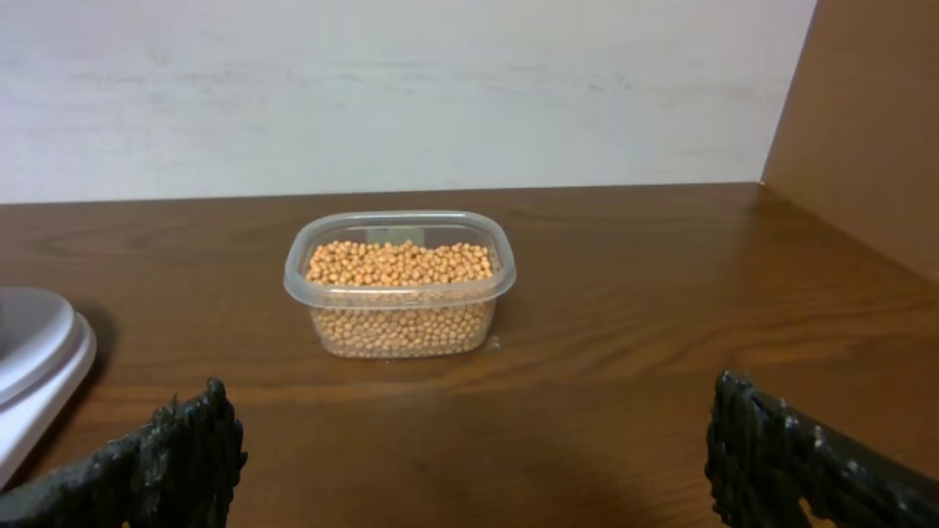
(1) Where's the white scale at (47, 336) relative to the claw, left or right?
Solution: left
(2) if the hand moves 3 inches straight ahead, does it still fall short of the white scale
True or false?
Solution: true
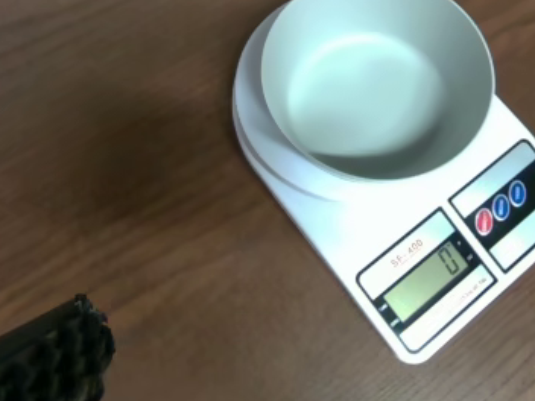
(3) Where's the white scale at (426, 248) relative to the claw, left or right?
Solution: right
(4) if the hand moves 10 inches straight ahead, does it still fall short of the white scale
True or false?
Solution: false
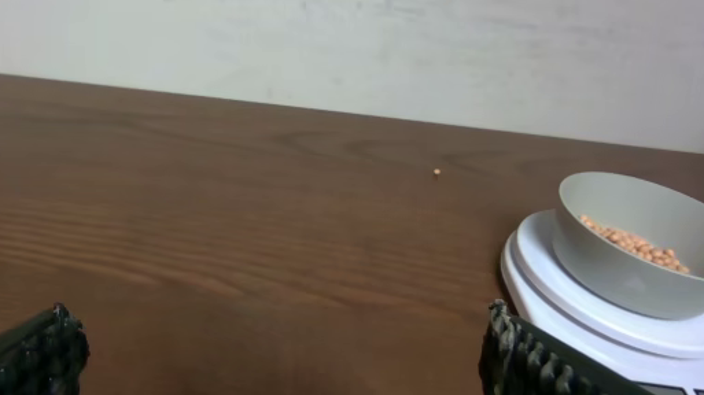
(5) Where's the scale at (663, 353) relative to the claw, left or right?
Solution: right
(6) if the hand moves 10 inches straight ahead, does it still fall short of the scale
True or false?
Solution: false
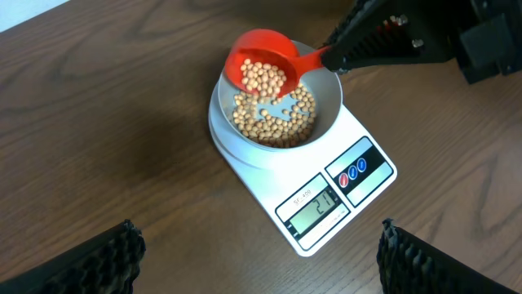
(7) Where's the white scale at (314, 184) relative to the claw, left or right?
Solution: right
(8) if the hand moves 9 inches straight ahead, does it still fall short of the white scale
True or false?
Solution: false
